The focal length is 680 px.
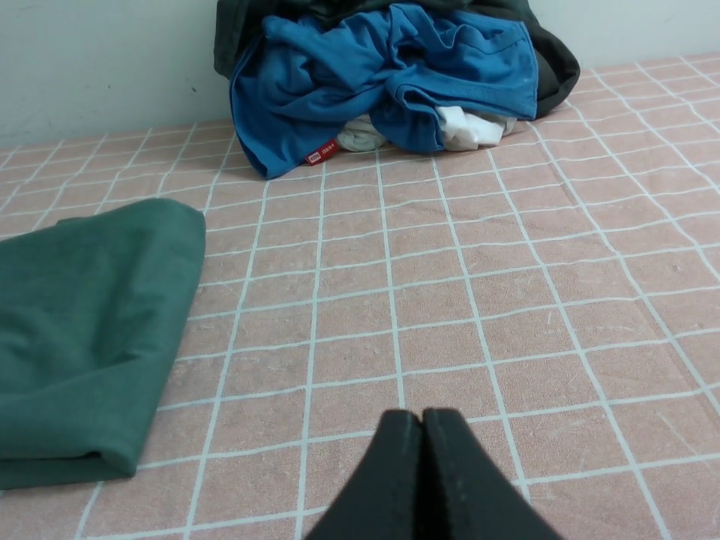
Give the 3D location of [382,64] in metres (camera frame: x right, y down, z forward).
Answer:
(0.020, -0.175, 0.582)

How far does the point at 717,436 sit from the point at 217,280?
1.041 ft

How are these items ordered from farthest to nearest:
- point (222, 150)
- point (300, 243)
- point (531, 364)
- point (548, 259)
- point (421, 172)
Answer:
point (222, 150) > point (421, 172) > point (300, 243) > point (548, 259) > point (531, 364)

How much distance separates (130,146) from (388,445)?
694 mm

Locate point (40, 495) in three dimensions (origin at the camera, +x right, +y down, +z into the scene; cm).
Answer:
(-15.0, 10.6, 32.9)

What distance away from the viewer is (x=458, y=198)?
0.524m

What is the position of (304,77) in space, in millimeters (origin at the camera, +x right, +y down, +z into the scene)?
(-46, -161, 576)

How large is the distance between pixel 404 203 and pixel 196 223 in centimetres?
15.7

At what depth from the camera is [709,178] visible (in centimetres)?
49.4

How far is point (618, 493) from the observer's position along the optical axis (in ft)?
0.921

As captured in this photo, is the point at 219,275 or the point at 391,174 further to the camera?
the point at 391,174

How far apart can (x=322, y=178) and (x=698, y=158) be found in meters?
0.305

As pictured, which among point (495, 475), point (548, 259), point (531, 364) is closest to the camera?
point (495, 475)

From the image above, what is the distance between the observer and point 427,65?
1.948ft

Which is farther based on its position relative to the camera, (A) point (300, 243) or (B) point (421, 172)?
(B) point (421, 172)

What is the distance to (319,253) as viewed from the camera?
483mm

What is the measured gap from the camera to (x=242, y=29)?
60.1 cm

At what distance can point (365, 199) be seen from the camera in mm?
546

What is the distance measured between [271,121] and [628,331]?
372mm

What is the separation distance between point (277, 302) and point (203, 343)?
0.054 metres

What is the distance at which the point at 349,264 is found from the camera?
0.465 m

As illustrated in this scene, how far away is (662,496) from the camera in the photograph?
276 mm

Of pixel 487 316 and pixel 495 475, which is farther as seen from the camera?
pixel 487 316
